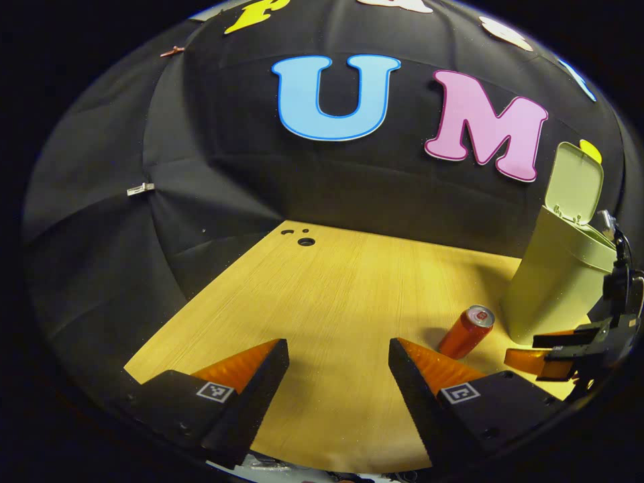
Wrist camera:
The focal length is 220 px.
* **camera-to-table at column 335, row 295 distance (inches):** 18
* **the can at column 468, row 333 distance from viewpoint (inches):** 9
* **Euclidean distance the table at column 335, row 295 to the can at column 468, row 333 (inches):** 11
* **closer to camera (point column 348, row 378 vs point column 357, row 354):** point column 348, row 378
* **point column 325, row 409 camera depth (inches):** 8
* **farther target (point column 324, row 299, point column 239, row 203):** point column 239, row 203
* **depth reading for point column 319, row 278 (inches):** 20
